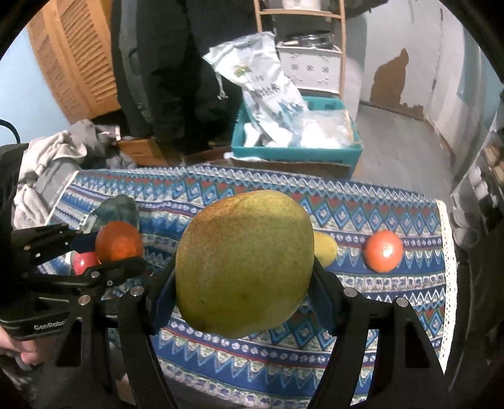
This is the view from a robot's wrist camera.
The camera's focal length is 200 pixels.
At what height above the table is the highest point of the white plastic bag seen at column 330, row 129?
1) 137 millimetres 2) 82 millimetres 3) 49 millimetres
3) 49 millimetres
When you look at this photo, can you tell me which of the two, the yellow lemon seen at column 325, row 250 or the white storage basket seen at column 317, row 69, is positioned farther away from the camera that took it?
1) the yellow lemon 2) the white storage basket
2) the white storage basket
